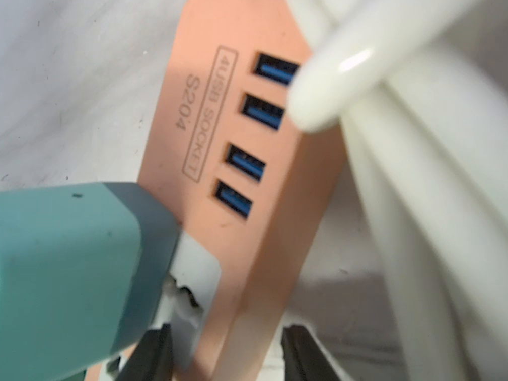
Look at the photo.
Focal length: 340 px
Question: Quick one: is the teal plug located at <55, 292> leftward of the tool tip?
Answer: Yes.

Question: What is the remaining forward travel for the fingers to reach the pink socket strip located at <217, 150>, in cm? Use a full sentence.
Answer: Along the tool axis, the pink socket strip located at <217, 150> sits beyond the tool tip by 1.6 cm.

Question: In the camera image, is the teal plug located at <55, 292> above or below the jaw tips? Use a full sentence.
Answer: In the camera image, the teal plug located at <55, 292> is above the jaw tips.

